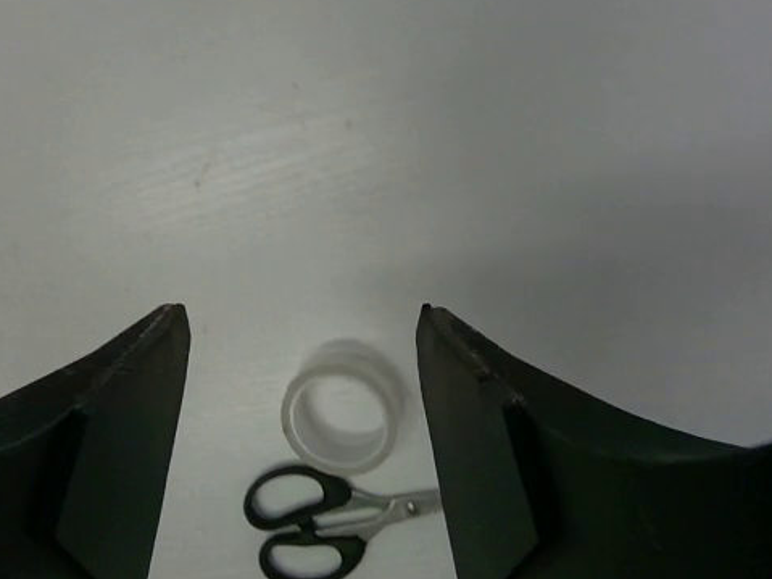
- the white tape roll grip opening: 0.051 meters
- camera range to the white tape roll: 0.290 meters
